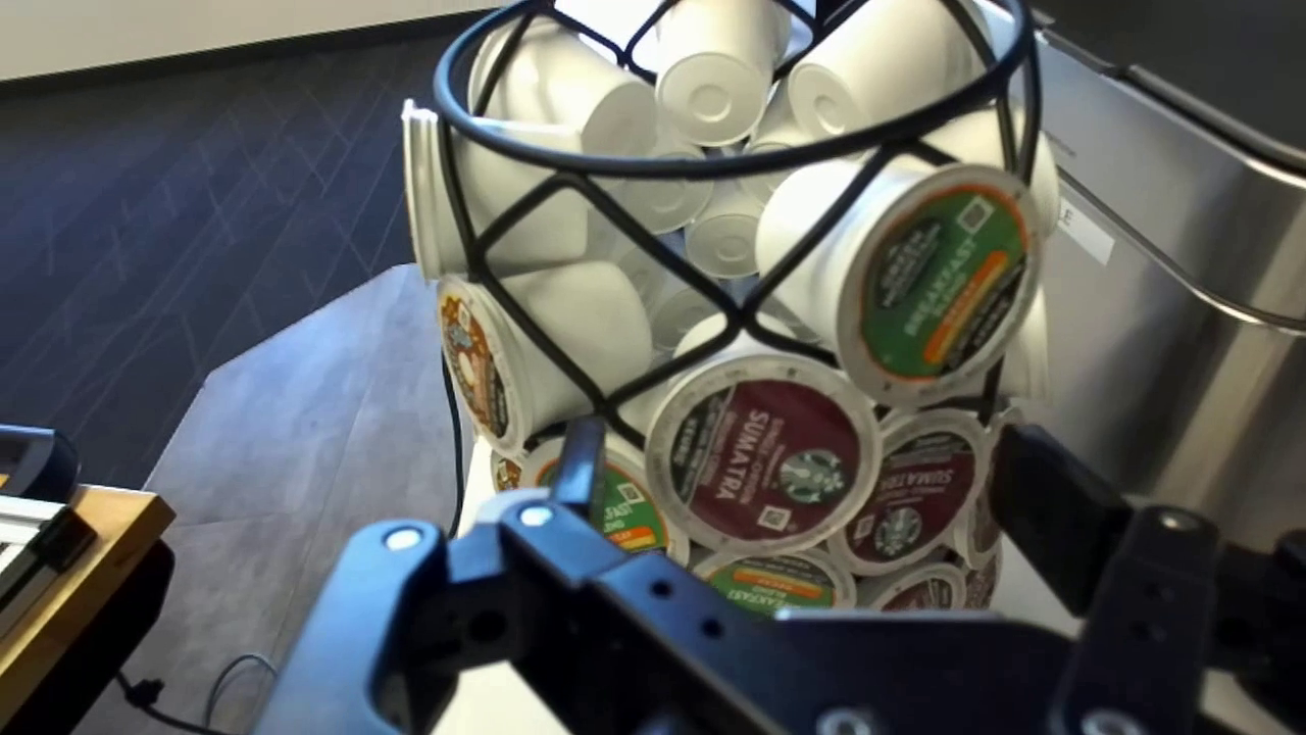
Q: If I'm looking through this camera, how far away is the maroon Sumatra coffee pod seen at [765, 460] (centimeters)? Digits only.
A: 16.2
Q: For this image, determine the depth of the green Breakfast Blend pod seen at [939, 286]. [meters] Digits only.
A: 0.149
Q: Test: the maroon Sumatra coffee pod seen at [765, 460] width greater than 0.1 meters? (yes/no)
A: no
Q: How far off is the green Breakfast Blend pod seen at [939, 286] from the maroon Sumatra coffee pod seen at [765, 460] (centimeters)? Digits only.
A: 5.1
